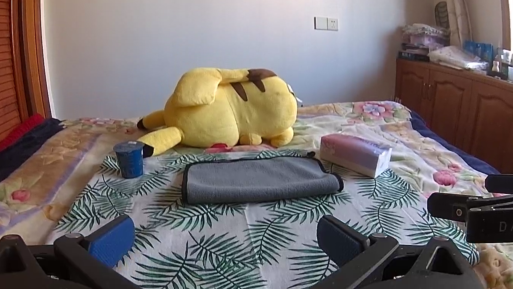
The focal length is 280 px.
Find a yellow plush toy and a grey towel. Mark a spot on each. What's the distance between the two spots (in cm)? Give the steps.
Yellow plush toy: pixel (213, 105), depth ~ 74.3 cm
Grey towel: pixel (281, 177), depth ~ 53.7 cm
Gap across the image ~ 22.2 cm
Depth gap = 74.3 - 53.7 = 20.6 cm
Total distance = sqrt(gap across the image**2 + depth gap**2) = sqrt(22.2**2 + 20.6**2) = 30.3 cm
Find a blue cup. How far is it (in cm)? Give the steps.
Position in the image: (128, 151)
Edge pixels: (128, 141), (128, 178)
Apparent span = 178 - 141 = 37 px
True span ~ 7.7 cm
Depth = focal length * true span / apparent span = 280 * 7.7 / 37 = 58.3 cm
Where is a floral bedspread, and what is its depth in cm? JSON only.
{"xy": [264, 246], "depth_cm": 36.7}
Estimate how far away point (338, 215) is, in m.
0.43
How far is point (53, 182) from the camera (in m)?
0.55
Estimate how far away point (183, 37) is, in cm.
161.4
